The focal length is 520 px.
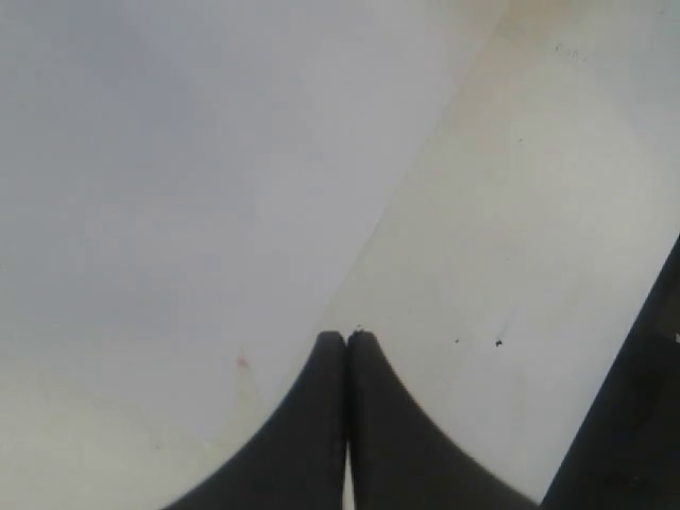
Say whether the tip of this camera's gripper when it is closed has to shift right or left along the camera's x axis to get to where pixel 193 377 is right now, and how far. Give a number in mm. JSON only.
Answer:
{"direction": "left", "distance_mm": 44}

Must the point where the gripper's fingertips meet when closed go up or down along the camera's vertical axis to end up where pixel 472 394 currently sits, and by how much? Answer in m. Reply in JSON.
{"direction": "down", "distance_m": 0.034}

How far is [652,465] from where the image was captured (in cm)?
28.6

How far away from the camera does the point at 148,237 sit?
145 millimetres

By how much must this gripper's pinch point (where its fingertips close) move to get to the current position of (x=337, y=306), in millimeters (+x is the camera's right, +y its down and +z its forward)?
(-2, -6, 57)

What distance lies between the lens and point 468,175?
20.2 centimetres

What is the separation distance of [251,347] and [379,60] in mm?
104

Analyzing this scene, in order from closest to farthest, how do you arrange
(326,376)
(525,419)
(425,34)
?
(326,376)
(425,34)
(525,419)

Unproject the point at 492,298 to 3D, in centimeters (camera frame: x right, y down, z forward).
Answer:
(6.3, 2.7, 21.5)

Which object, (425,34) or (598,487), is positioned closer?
(425,34)

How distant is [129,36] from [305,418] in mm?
110

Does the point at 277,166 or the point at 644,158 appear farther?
the point at 644,158

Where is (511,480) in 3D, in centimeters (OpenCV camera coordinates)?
(7.6, 10.9, 23.0)

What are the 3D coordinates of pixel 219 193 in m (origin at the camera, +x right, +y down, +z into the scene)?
(-0.035, -0.011, 0.154)

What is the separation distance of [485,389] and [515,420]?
0.085 ft

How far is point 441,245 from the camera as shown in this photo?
198 mm

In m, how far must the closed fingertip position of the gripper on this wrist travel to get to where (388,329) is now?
0.071

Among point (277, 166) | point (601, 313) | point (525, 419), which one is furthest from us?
point (601, 313)

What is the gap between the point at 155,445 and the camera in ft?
0.488

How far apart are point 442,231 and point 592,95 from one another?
0.102 meters

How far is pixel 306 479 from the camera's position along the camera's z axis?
0.211ft

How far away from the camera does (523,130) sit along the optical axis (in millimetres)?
215

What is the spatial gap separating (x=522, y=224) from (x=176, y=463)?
0.157m

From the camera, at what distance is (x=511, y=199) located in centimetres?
21.5

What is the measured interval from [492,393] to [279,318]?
4.21 inches

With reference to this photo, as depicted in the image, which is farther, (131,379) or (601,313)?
(601,313)

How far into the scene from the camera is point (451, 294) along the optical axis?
0.666ft
